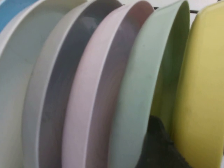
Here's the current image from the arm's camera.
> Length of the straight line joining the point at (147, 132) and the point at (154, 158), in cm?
2.1cm
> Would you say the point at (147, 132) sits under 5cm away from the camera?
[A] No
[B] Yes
[A]
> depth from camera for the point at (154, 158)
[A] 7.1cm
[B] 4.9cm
[A]
